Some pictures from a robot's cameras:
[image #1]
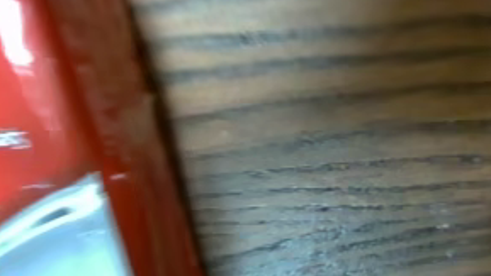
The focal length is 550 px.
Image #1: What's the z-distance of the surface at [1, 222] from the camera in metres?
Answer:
approx. 0.088 m
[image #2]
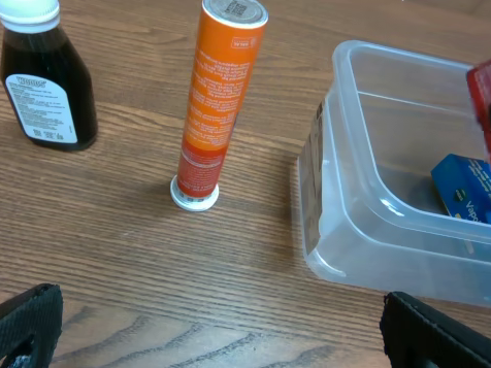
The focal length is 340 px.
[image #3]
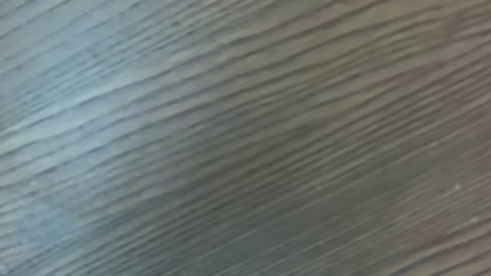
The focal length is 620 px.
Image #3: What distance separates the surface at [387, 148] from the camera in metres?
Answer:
approx. 0.378 m
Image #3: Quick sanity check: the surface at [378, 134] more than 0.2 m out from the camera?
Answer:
yes
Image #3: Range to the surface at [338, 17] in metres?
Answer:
approx. 0.369 m
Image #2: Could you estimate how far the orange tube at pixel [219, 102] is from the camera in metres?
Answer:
approx. 0.156 m
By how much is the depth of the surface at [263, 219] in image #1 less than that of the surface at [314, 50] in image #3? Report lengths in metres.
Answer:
0.254 m
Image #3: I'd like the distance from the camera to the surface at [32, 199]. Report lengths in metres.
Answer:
approx. 0.344 m
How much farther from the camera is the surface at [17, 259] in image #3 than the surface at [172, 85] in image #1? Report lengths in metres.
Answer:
0.238 m
